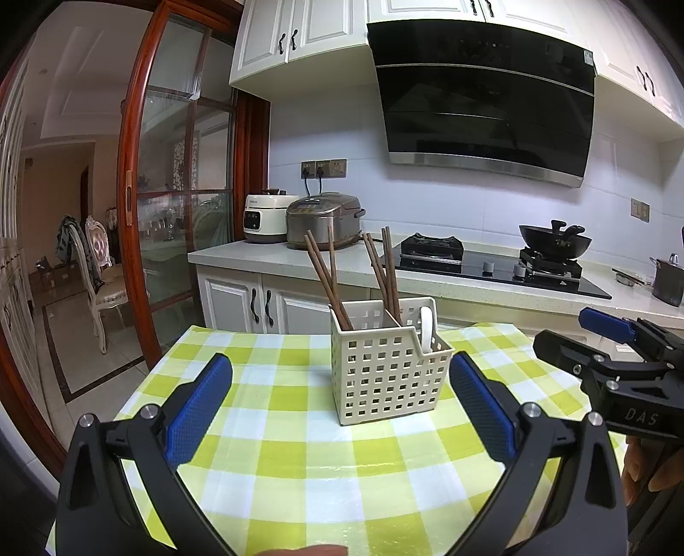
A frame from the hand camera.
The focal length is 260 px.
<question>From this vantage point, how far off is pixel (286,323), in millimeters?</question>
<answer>approximately 893 mm</answer>
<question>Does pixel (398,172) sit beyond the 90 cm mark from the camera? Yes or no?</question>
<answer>yes</answer>
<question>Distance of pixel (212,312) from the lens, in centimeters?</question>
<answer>approximately 106.1 cm</answer>
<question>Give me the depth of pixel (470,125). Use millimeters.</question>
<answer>approximately 813 mm</answer>
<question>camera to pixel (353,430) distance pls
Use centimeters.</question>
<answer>approximately 31.0 cm</answer>
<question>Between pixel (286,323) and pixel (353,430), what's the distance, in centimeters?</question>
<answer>approximately 62.1 cm</answer>
